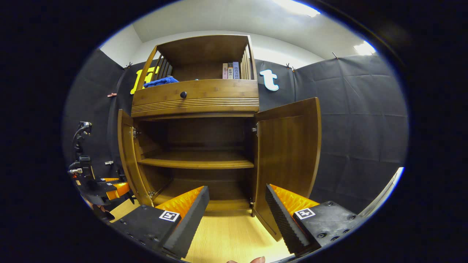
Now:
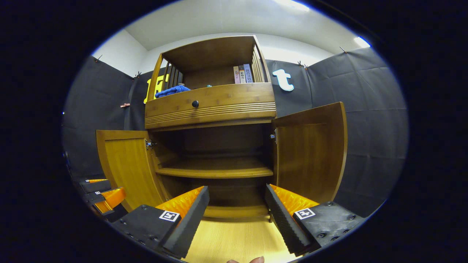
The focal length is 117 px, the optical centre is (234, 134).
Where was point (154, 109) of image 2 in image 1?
[142, 98]
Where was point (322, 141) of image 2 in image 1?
[299, 130]
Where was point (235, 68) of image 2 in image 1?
[224, 64]
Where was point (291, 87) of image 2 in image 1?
[276, 87]
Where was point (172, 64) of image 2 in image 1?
[164, 57]
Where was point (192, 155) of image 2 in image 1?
[174, 147]
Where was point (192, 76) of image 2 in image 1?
[182, 70]
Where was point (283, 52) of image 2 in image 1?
[273, 54]
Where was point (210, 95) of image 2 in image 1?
[198, 88]
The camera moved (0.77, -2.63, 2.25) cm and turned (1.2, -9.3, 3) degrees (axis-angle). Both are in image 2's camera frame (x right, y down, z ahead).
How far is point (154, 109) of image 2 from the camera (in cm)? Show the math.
Match in image 1: (142, 98)
Lens distortion: too large to triangulate
Estimated depth ~ 42.3 cm
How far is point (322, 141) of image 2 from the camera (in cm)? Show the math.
Match in image 1: (299, 130)
Lens distortion: too large to triangulate
Estimated depth ~ 16.6 cm
